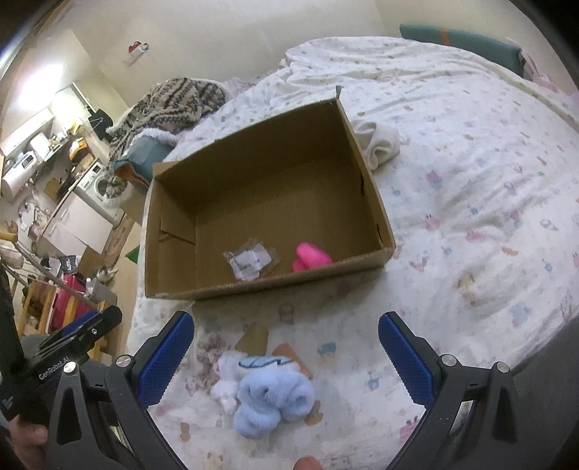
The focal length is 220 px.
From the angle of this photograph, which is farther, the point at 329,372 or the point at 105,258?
the point at 105,258

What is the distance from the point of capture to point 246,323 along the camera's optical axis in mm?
265

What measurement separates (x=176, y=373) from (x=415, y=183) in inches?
17.02

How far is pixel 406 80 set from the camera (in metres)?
0.490

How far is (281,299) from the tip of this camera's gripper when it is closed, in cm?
13.7

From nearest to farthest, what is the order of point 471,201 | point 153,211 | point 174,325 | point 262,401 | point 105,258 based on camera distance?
point 174,325
point 262,401
point 471,201
point 153,211
point 105,258

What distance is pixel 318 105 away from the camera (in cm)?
21.3

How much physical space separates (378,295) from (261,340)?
13.6 centimetres

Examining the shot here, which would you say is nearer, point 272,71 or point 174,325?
point 174,325

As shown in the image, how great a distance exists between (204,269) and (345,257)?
0.214 meters

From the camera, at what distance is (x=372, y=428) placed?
0.130 m

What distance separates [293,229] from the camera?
0.975 ft

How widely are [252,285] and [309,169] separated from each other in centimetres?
19.6

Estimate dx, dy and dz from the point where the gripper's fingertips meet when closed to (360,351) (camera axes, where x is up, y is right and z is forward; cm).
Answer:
(-6.0, 6.8, 6.1)

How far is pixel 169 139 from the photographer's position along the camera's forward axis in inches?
25.22

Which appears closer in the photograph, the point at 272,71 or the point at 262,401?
the point at 262,401

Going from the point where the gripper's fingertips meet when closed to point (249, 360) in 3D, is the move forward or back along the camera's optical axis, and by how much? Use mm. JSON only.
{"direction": "forward", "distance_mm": 69}

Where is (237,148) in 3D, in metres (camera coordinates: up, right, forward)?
(0.135, -0.066, 0.268)

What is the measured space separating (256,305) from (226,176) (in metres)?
0.197

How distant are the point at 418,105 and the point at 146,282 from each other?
2.063 feet

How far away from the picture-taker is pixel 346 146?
281 millimetres

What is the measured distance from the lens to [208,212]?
0.360 meters

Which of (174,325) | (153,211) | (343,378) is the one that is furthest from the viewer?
(153,211)

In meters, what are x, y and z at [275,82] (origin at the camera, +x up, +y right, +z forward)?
(0.740, -0.054, 0.774)

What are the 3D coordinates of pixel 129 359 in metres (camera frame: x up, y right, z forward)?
(-0.042, -0.061, 0.062)

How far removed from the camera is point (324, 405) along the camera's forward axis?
0.170 meters

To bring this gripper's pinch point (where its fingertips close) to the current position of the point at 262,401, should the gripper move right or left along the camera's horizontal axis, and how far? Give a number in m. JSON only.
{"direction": "left", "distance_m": 0.021}
